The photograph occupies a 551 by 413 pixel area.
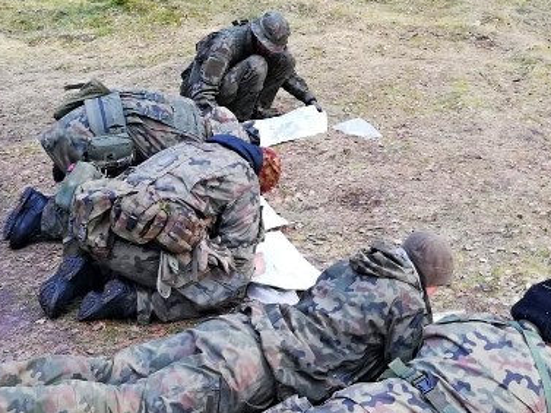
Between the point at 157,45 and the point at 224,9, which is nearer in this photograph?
the point at 157,45

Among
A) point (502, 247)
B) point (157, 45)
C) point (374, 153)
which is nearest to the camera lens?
point (502, 247)

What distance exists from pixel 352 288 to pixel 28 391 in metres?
1.49

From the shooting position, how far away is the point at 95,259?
15.7 feet

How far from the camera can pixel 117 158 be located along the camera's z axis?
5.51 m

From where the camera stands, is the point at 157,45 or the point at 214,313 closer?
the point at 214,313

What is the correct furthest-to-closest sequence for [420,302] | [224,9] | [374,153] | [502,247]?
[224,9]
[374,153]
[502,247]
[420,302]

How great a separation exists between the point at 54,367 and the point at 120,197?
44.1 inches

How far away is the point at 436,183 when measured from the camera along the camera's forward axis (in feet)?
22.6

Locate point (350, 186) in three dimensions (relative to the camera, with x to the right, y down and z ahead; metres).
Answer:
(0.65, -0.18, 6.93)

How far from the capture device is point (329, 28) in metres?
12.7

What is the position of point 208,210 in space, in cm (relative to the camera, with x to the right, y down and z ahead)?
(-38, 2, 463)

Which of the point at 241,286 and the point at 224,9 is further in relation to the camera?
the point at 224,9

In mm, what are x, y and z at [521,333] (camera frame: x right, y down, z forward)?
(1037, 537, 3309)

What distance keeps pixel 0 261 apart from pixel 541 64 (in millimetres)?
7427

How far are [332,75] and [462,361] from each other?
7.21 m

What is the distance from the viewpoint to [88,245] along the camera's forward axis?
4.62m

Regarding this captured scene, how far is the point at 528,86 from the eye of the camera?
947cm

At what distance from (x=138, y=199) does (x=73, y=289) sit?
0.83 meters

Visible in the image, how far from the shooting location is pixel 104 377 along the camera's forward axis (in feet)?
12.2

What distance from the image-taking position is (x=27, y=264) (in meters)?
5.67

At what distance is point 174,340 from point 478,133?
512 centimetres

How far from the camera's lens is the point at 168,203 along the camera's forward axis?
447cm
